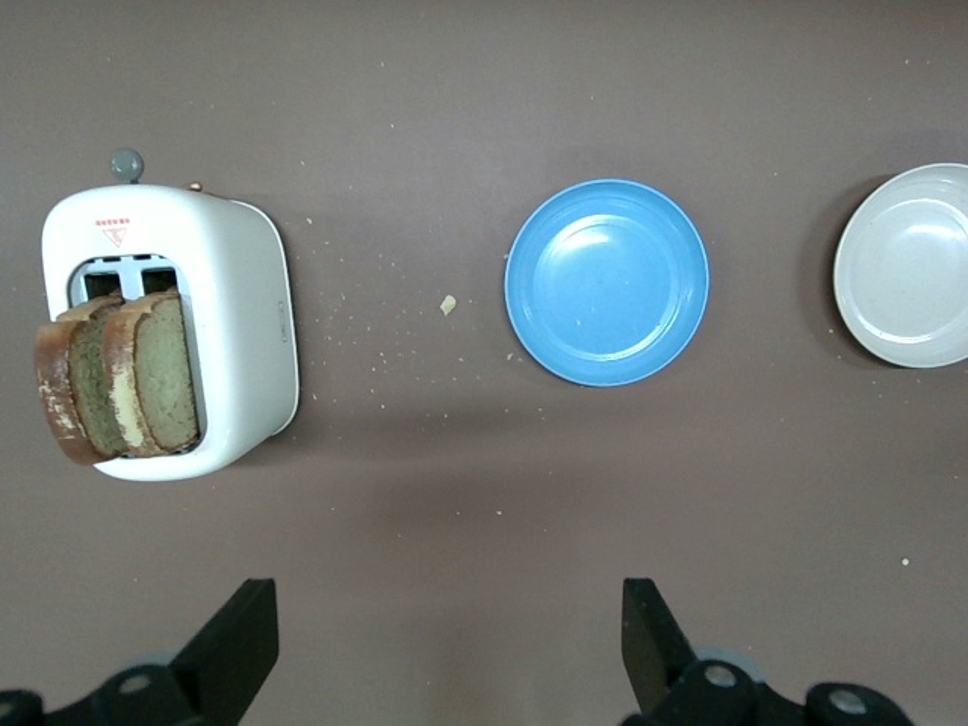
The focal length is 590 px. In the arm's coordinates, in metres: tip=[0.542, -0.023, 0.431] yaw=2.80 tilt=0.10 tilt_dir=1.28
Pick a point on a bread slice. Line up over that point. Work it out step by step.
Bread slice: at (71, 384)
Spot straight below the gripper: (477, 351)
Gap right in the image ~ -0.251 m
Gap up in the image ~ 0.019 m, ignoring height (the point only appears below the landing spot because of the viewpoint)
Image right, in the arm's axes = (cos(yaw), sin(yaw)) = (cos(2.80), sin(2.80)) = (-0.942, 0.335)
Image up, in the arm's axes = (-sin(yaw), cos(yaw)) = (-0.335, -0.942)
Move = gap right * image right + gap up * image up = -0.251 * (-0.942, 0.335) + 0.019 * (-0.335, -0.942) = (0.230, -0.102) m
New position = tip + move = (0.542, -0.023) + (0.230, -0.102) = (0.772, -0.125) m
Length of the move = sqrt(0.230**2 + (-0.102)**2) = 0.252 m
Lined up to begin with (within 0.02 m)? 0.252 >= 0.02, so no
